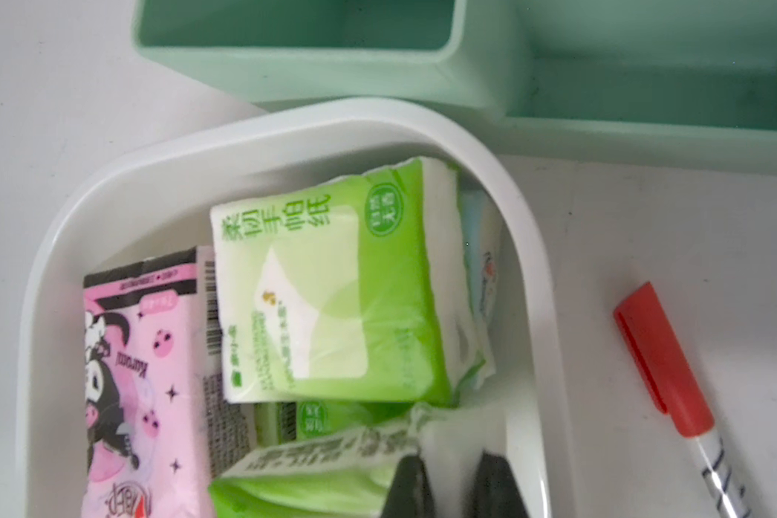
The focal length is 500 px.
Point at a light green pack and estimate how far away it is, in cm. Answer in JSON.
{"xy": [342, 277], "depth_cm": 12.0}
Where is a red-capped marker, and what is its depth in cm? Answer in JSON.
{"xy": [643, 323], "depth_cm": 15.2}
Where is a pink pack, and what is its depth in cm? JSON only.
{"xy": [153, 363], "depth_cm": 14.2}
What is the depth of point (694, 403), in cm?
14.6
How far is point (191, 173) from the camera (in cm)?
15.0
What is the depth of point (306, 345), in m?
0.122
